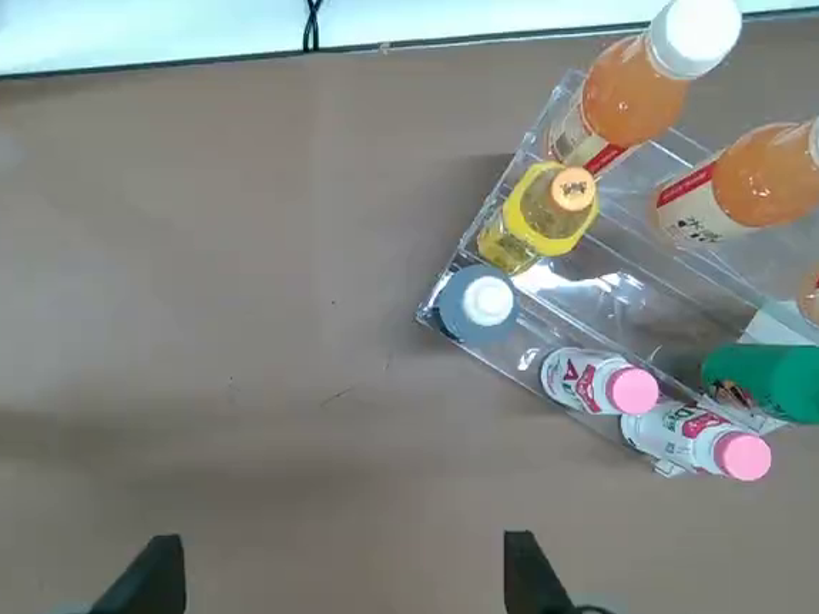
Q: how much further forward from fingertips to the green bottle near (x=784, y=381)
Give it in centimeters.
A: approx. 28.7 centimeters
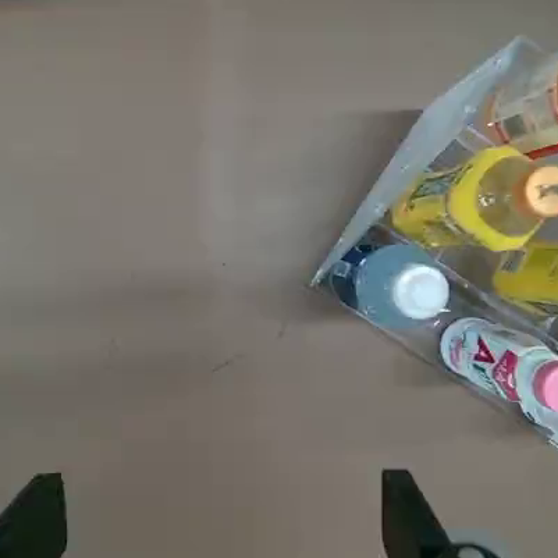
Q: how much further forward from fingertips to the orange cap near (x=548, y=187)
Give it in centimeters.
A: approx. 15.5 centimeters
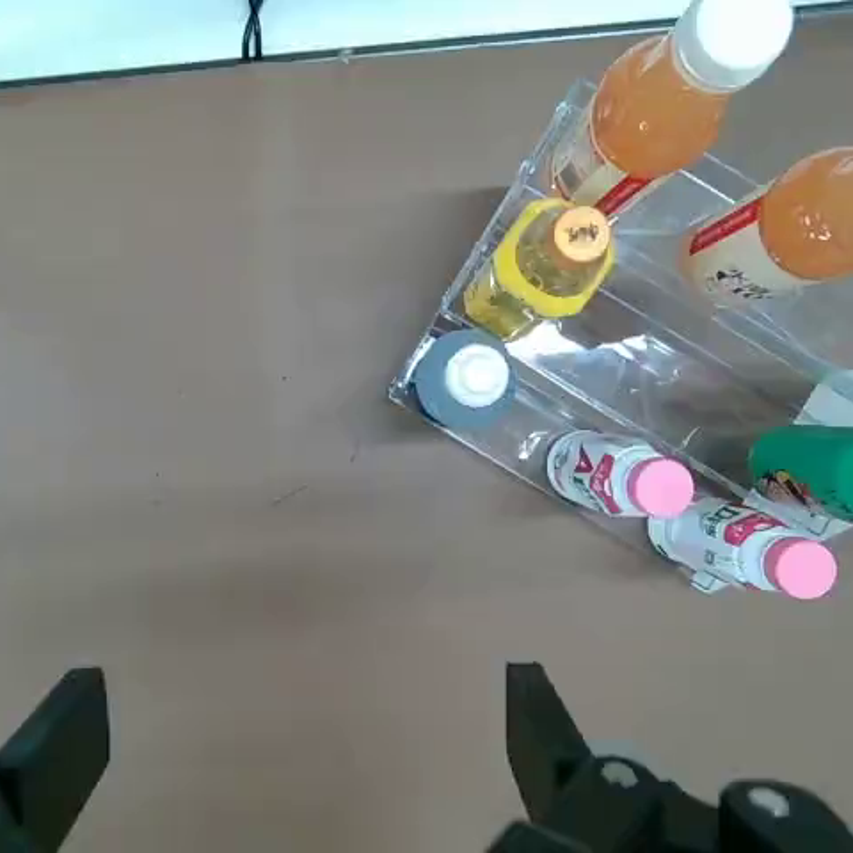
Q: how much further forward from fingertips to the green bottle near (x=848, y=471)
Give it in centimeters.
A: approx. 28.3 centimeters
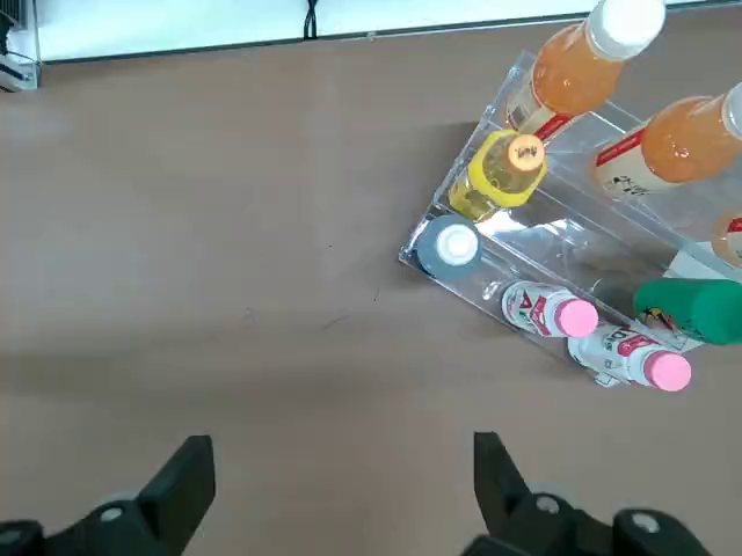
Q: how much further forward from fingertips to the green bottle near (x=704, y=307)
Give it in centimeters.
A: approx. 27.9 centimeters
